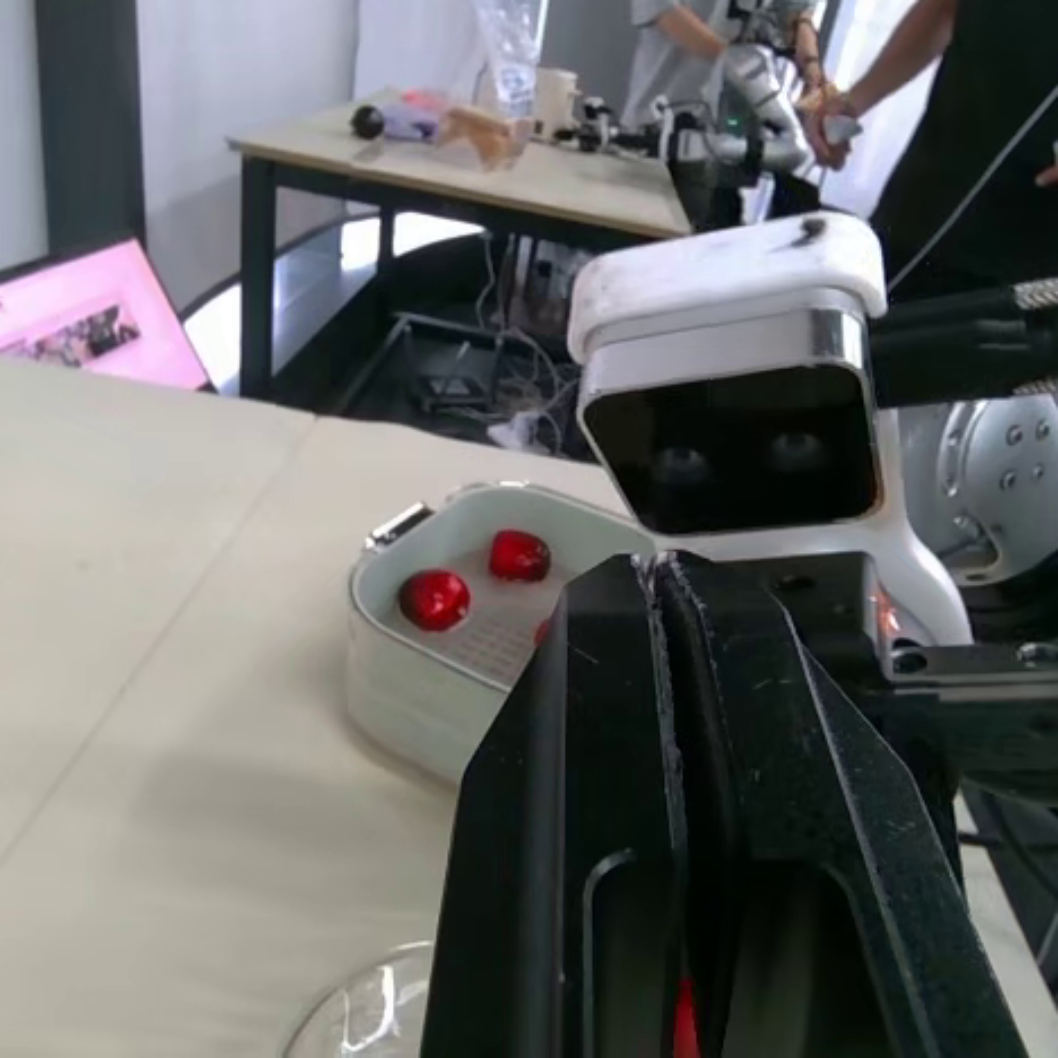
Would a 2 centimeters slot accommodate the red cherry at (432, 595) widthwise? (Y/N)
N
